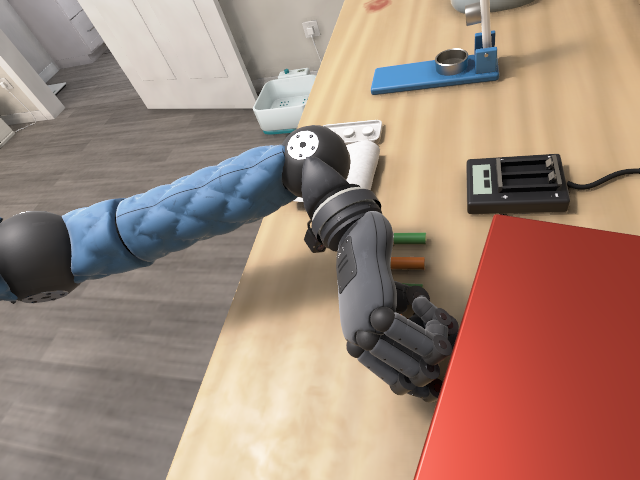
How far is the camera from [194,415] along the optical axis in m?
0.418

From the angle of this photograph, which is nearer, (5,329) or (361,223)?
(361,223)

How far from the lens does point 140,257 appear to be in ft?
1.379

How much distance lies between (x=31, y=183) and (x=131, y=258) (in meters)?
2.769

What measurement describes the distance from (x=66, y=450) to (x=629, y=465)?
164.7 centimetres

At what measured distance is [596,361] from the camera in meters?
0.264

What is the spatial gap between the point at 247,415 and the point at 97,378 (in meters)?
1.405

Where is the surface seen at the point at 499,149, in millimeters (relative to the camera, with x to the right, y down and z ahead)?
(236, -119, 545)

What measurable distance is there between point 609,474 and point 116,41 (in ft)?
9.603

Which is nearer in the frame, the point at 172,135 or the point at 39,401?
the point at 39,401

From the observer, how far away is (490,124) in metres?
0.581

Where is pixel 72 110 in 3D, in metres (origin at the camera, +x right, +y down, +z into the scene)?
(-1.909, -0.999, 3.194)

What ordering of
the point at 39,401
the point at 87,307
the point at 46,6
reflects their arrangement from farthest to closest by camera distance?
the point at 46,6 > the point at 87,307 > the point at 39,401

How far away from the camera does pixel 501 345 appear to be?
0.285 meters

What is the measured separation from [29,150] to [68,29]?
1.313 metres

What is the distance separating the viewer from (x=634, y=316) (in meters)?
0.275

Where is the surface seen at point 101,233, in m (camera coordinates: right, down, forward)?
(-0.211, -0.006, 0.400)

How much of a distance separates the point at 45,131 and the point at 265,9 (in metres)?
1.993

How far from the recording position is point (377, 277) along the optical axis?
31.0 cm

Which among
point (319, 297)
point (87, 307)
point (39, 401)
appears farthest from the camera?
point (87, 307)

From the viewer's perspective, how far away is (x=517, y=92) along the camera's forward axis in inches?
24.00

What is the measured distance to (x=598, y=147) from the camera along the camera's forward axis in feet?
1.655

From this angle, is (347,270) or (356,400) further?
(356,400)
